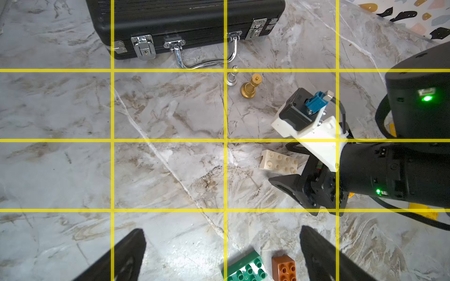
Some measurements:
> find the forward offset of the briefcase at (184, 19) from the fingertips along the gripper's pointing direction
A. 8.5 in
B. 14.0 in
A. 8.5 in
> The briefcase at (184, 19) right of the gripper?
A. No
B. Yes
A. No
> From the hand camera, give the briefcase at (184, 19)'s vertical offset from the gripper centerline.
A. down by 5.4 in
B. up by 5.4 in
B. up by 5.4 in
